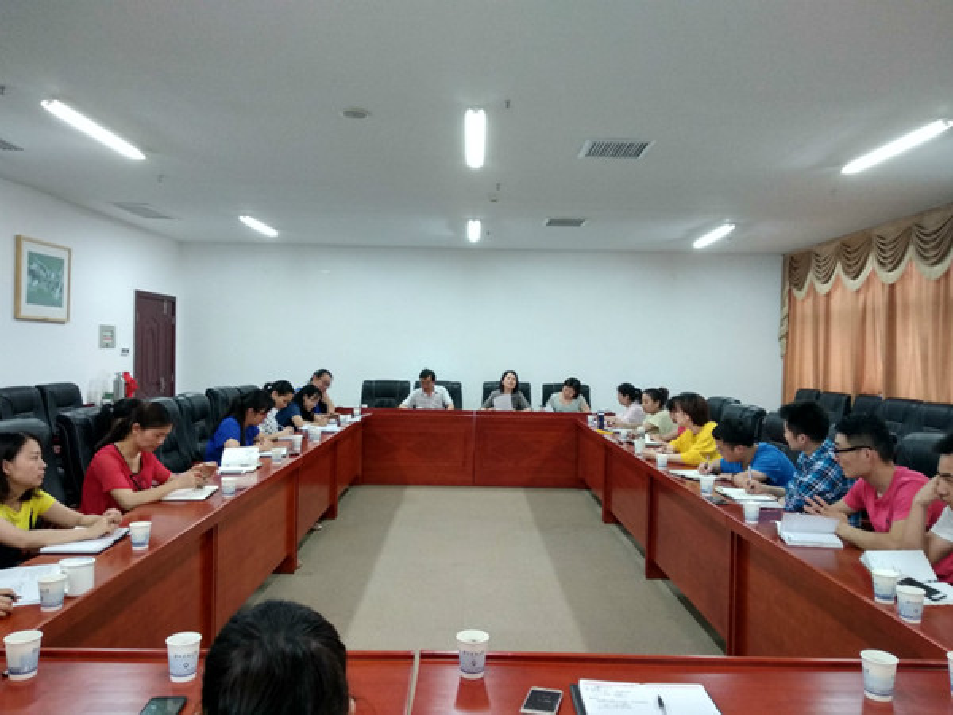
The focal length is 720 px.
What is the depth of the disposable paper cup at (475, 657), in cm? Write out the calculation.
Opposite edges: (472, 629), (472, 679)
True size ≈ 10.9 cm
Size in the image = 679 − 629 = 50 px
Distance from the camera = focal length × true size / size in the image = 720 × 10.9 / 50 = 157.0 cm
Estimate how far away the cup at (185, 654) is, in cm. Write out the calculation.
Opposite edges: (183, 631), (183, 683)
True size ≈ 11.2 cm
Size in the image = 683 − 631 = 52 px
Distance from the camera = focal length × true size / size in the image = 720 × 11.2 / 52 = 155.1 cm
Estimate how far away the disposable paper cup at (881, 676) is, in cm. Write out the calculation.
Opposite edges: (879, 649), (879, 702)
True size ≈ 10.9 cm
Size in the image = 702 − 649 = 53 px
Distance from the camera = focal length × true size / size in the image = 720 × 10.9 / 53 = 148.1 cm
